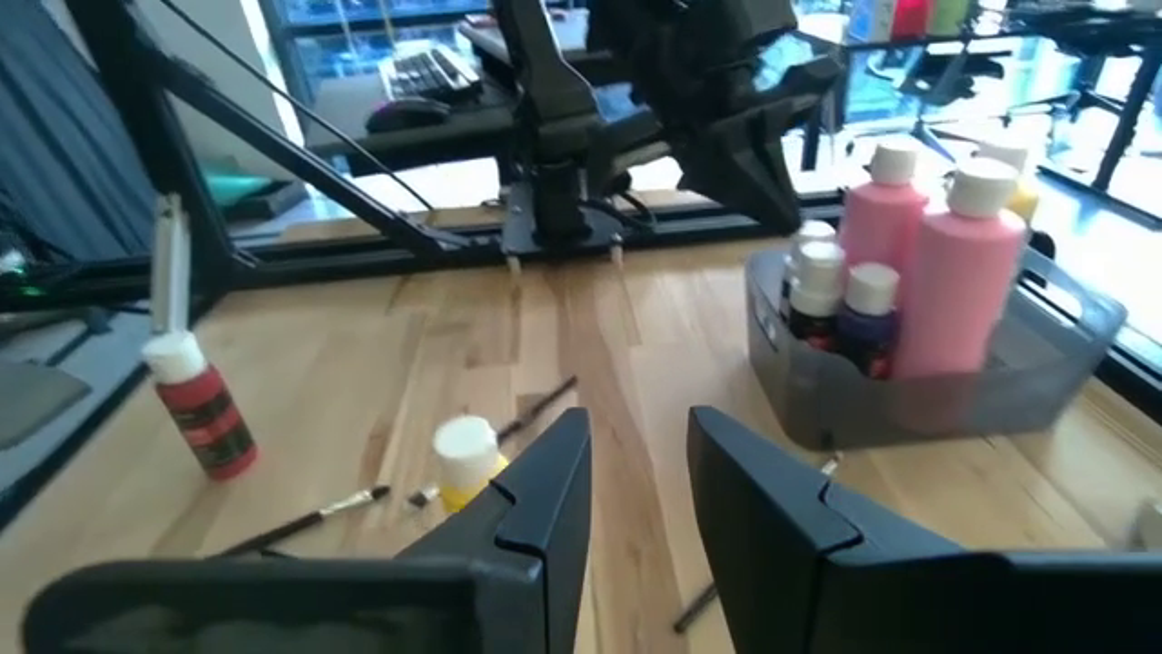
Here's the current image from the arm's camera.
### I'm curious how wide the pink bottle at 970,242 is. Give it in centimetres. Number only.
5.5

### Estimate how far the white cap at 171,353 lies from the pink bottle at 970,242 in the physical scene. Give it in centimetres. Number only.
44.4

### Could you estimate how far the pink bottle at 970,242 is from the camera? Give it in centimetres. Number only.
29.9

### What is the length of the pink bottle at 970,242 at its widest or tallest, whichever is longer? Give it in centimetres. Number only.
12.0

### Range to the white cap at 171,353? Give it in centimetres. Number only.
33.9

